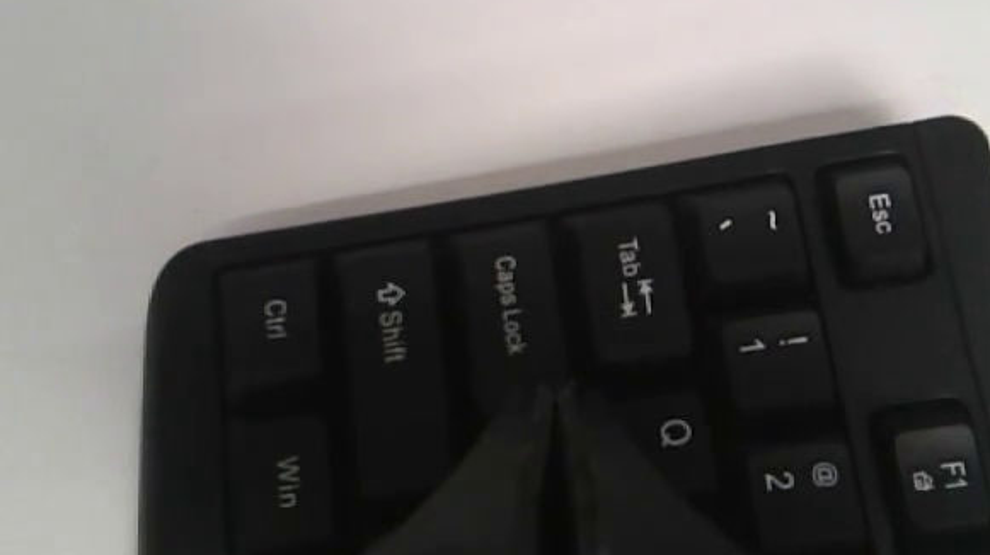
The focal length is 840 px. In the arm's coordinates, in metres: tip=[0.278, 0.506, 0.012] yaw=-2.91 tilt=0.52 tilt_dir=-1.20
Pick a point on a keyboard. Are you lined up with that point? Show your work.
Keyboard: at (796, 319)
Going straight down, the gripper lands at: (560, 475)
Gap right in the picture ≈ 0.036 m
Gap up in the picture ≈ 0.025 m
Picture right, in the arm's axes = (cos(yaw), sin(yaw)) = (cos(-2.91), sin(-2.91)) = (-0.973, -0.230)
Picture up, in the arm's axes = (-sin(yaw), cos(yaw)) = (0.230, -0.973)
Move = gap right × picture right + gap up × picture up = 0.036 × (-0.973, -0.230) + 0.025 × (0.230, -0.973) = (-0.029, -0.033) m
New position = tip + move = (0.278, 0.506) + (-0.029, -0.033) = (0.249, 0.473) m
Distance to move = √((-0.029)² + (-0.033)²) = 0.044 m
Lined up (within 0.02 m)? 0.044 ≥ 0.02, so no
